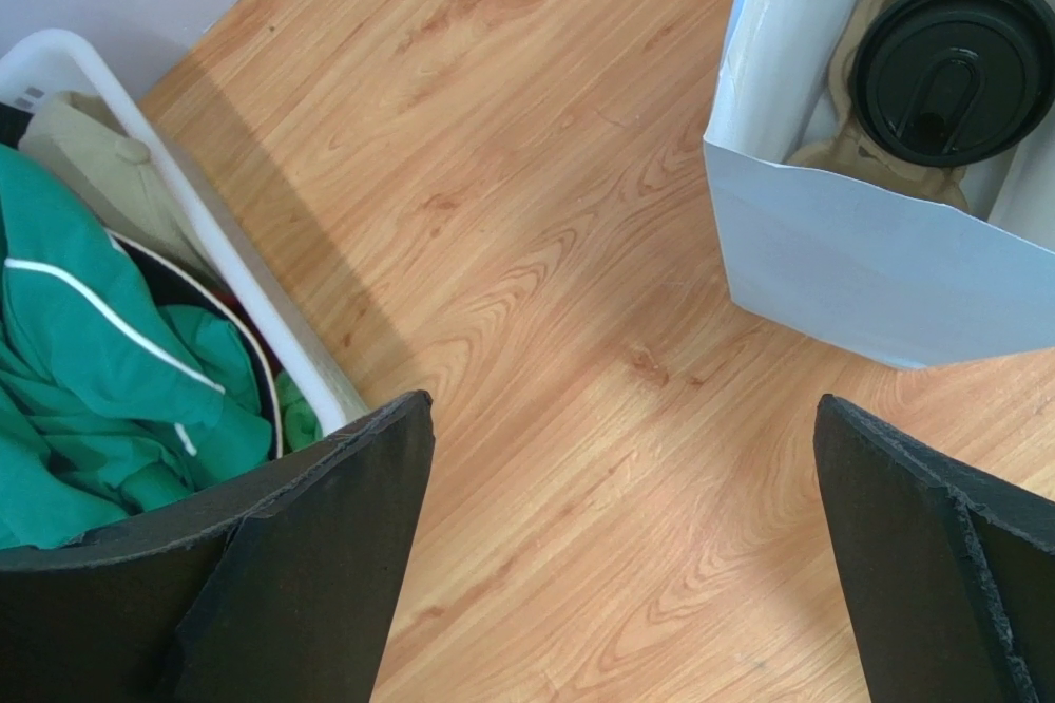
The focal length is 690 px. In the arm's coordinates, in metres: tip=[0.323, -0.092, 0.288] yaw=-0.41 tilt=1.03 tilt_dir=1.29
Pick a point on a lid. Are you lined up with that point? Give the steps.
Lid: at (960, 55)
Where the gripper would land if it went straight down: (722, 423)
Gap right in the picture ≈ 0.116 m
Gap up in the picture ≈ 0.160 m
Picture right, in the arm's axes = (cos(yaw), sin(yaw)) = (cos(-0.41), sin(-0.41)) = (0.917, -0.399)
Picture up, in the arm's axes = (-sin(yaw), cos(yaw)) = (0.399, 0.917)
Move = gap right × picture right + gap up × picture up = 0.116 × (0.917, -0.399) + 0.160 × (0.399, 0.917) = (0.170, 0.100) m
Target = tip + move = (0.323, -0.092) + (0.170, 0.100) = (0.493, 0.008) m
Distance to move = √(0.170² + 0.100²) = 0.197 m
Lined up (within 0.02 m)? 0.197 ≥ 0.02, so no
